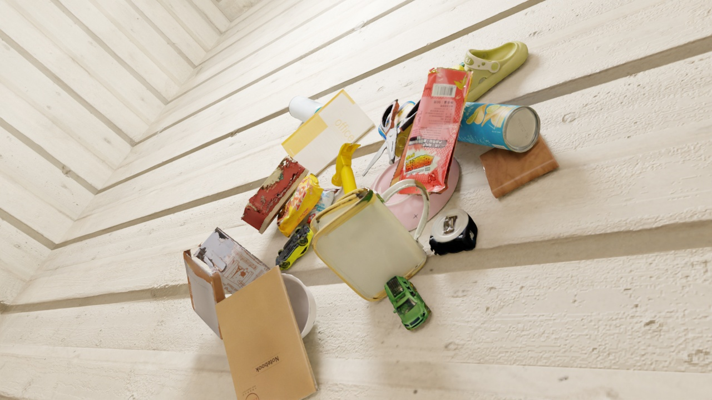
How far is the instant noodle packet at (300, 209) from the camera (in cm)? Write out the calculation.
Edge pixels: (317, 178), (281, 232)
Real size ≈ 13.6 cm
Size in the image = √((317 - 281)² + (232 - 178)²) = 65 px
Focal length ≈ 510 px
Distance from the camera = focal length · real size / size in the image = 510 · 13.6 / 65 = 106.7 cm
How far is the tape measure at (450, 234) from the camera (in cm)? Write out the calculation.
Edge pixels: (430, 232), (478, 232)
Real size ≈ 7.0 cm
Size in the image = 478 - 430 = 48 px
Distance from the camera = focal length · real size / size in the image = 510 · 7.0 / 48 = 74.4 cm
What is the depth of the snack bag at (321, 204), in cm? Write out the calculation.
Edge pixels: (330, 188), (309, 223)
Real size ≈ 8.3 cm
Size in the image = √((330 - 309)² + (223 - 188)²) = 41 px
Distance from the camera = focal length · real size / size in the image = 510 · 8.3 / 41 = 103.2 cm
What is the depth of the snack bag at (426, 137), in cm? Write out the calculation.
Edge pixels: (455, 68), (426, 190)
Real size ≈ 20.2 cm
Size in the image = √((455 - 426)² + (190 - 68)²) = 125 px
Distance from the camera = focal length · real size / size in the image = 510 · 20.2 / 125 = 82.4 cm
